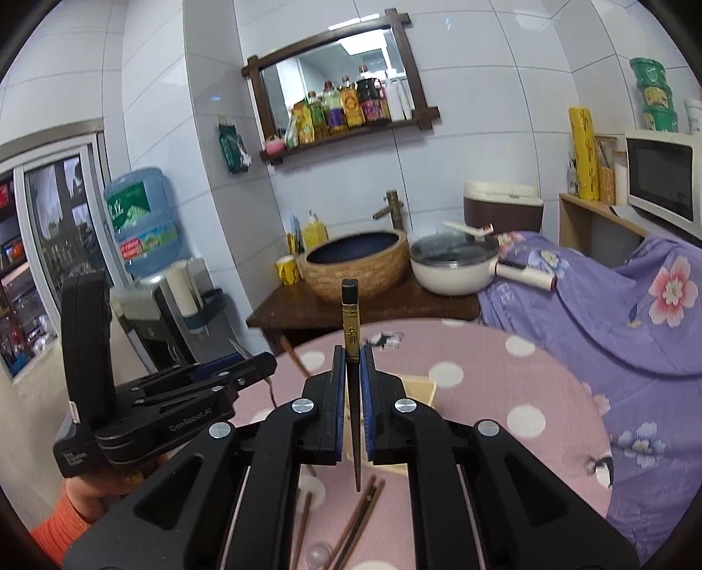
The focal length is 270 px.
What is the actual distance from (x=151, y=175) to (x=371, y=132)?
0.845 metres

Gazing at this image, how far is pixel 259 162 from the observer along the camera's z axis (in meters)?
1.076

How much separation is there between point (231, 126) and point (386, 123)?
60.7cm

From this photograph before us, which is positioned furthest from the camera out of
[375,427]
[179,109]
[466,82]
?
[466,82]

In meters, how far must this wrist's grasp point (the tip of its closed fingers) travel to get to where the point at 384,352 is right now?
0.498

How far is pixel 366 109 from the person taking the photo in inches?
32.67

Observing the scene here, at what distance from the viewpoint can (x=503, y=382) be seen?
42.3 centimetres

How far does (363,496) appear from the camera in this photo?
0.981 ft

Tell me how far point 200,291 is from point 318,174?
690 millimetres

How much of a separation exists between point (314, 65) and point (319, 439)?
4.273 feet

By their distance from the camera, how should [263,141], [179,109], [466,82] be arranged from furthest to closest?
1. [263,141]
2. [466,82]
3. [179,109]

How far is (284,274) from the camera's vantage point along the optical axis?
44.51 inches

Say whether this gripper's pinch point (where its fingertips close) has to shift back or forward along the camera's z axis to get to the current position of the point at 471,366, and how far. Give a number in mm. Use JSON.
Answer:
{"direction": "forward", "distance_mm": 358}

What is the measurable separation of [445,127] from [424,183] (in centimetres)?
25.6

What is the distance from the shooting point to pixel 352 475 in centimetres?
33.8

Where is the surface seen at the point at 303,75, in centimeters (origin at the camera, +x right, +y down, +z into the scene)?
(-20.8, -92.3, 92.4)

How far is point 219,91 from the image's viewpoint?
2.601 ft

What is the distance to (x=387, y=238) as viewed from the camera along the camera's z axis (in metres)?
1.006

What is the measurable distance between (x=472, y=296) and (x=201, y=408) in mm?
753

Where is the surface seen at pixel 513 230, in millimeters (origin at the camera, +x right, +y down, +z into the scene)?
(548, -174, 773)

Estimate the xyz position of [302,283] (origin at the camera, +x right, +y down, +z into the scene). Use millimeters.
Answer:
(-204, 2, 1131)

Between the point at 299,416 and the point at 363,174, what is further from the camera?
the point at 363,174

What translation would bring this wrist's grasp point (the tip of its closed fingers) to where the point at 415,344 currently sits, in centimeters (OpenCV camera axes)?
(15.0, 10.6, 47.5)

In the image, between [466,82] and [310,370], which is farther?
[466,82]

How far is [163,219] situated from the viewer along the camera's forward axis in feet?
2.590

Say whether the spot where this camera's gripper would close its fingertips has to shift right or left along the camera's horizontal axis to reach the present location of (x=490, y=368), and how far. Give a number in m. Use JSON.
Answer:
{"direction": "right", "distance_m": 0.277}

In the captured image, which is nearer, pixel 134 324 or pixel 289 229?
pixel 134 324
